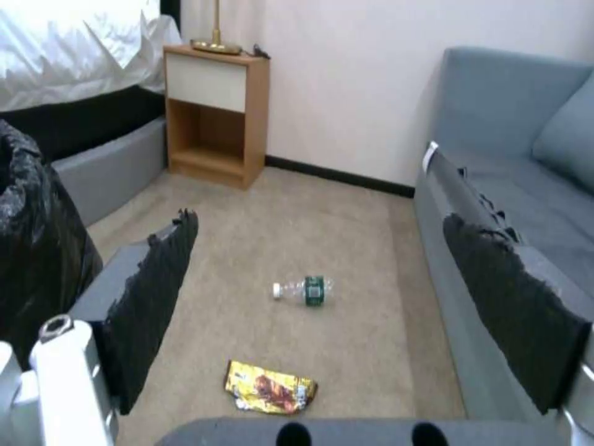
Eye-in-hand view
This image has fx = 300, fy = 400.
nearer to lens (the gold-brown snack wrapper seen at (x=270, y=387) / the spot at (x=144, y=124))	gold-brown snack wrapper seen at (x=270, y=387)
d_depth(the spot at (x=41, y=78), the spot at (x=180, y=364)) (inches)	5.5
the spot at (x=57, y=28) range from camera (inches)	34.0
